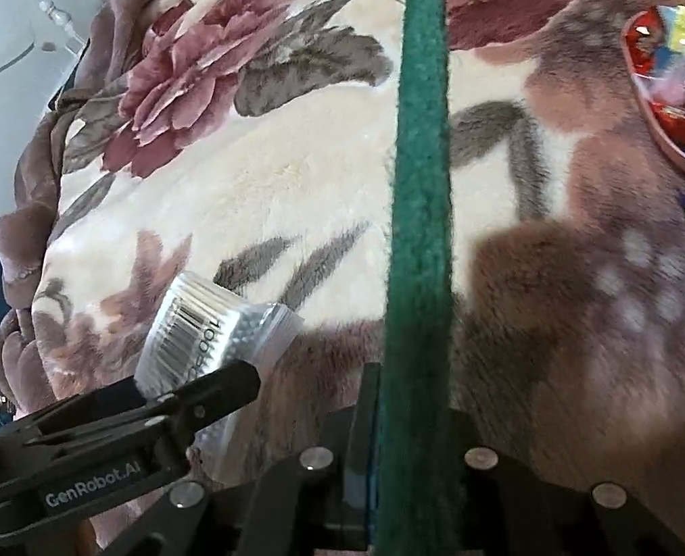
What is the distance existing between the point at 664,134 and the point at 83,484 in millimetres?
280

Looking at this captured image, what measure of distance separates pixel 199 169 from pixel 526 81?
1.138 feet

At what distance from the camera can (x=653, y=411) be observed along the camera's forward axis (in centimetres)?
13.3

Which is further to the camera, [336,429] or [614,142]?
[614,142]

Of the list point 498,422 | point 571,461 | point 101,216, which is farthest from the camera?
point 101,216

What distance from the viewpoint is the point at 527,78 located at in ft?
0.753

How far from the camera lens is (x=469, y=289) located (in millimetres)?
209

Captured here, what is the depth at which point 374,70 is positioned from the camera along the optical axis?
35.1cm

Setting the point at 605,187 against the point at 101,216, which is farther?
the point at 101,216

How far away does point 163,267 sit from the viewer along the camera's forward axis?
1.367ft

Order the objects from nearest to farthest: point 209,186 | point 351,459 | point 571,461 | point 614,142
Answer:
point 351,459, point 571,461, point 614,142, point 209,186

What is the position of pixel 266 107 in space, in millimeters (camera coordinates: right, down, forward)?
(-95, -203, 464)

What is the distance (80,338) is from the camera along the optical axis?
1.397ft

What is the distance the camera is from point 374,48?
1.235ft

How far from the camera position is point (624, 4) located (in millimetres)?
212

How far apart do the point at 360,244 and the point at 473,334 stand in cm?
10.7

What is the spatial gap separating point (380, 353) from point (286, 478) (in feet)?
0.494

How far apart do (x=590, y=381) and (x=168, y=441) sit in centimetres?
16.6

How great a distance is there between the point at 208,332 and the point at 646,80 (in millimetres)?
268

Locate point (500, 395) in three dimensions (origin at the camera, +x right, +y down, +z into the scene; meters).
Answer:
(0.070, 0.053, 0.172)

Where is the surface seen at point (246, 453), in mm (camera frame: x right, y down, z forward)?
(-66, 115, 255)

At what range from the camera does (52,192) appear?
71.0 centimetres
